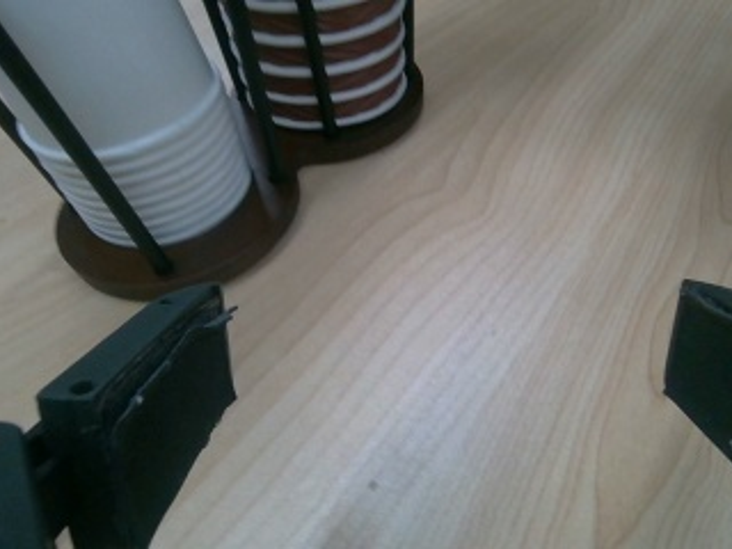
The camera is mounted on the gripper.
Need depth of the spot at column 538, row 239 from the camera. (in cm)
It's 21.1 cm away.

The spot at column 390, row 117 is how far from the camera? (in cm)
It's about 25.2 cm away.

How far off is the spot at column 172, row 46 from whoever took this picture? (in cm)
17.1 cm.

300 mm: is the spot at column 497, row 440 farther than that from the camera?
no

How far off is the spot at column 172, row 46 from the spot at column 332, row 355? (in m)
Roughly 0.120 m in a straight line.

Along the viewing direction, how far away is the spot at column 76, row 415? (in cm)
The spot at column 76, row 415 sits about 5.9 cm away.

